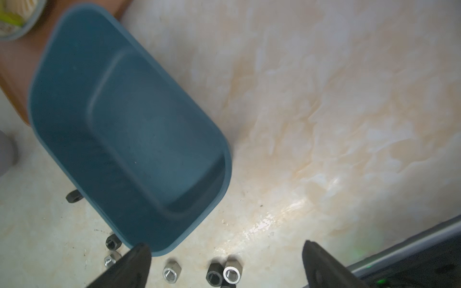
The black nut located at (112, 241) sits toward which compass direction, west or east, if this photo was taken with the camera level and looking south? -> east
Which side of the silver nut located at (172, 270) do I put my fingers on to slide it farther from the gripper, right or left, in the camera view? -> right
